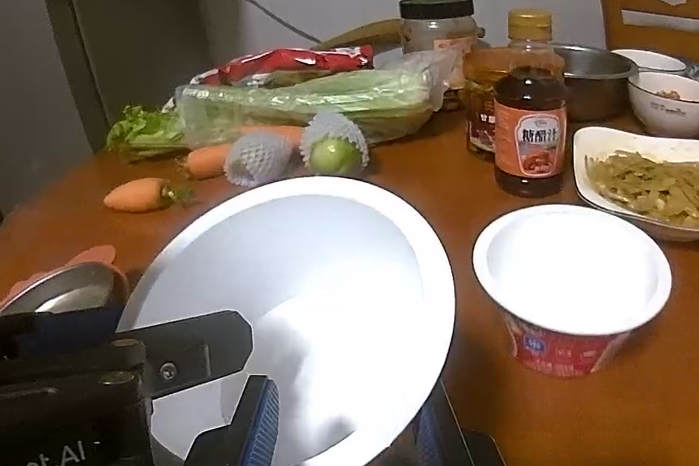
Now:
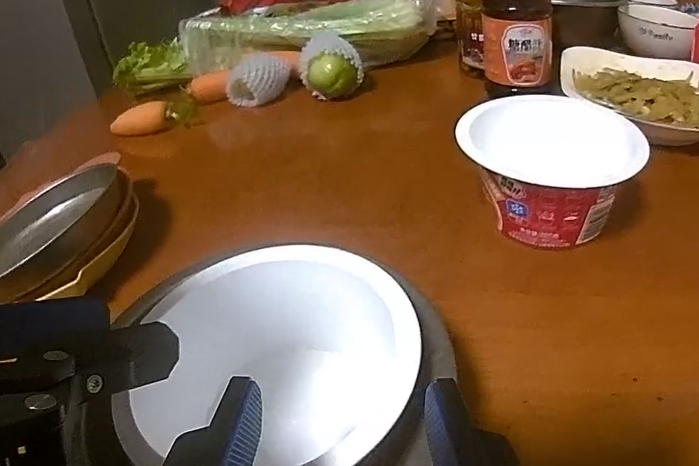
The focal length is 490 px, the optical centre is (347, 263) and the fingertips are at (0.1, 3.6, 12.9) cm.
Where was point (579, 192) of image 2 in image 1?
[598, 337]
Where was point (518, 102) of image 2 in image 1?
[535, 216]
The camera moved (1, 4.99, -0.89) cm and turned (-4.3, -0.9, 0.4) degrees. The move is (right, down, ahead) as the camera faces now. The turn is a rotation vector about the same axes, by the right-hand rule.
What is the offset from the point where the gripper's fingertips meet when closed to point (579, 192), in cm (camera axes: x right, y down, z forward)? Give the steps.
In image 1: (598, 337)
Lens distortion: too large to triangulate
Estimated depth ~ 21.2 cm
Right of the camera ~ 11.0 cm
Down from the camera ~ -3.4 cm
Offset = (right, down, depth) - fingertips = (11.0, -3.4, 21.2) - (0.1, 3.6, 12.9) = (10.9, -7.0, 8.3) cm
Would closing now pinch that exact spot? no
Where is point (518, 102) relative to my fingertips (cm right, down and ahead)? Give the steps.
In image 1: (535, 216)
Lens distortion: too large to triangulate
Estimated depth ~ 27.7 cm
Right of the camera ~ 10.5 cm
Down from the camera ~ -9.9 cm
Offset = (right, down, depth) - fingertips = (10.5, -9.9, 27.7) - (0.1, 3.6, 12.9) = (10.4, -13.5, 14.8) cm
Would closing now pinch that exact spot? no
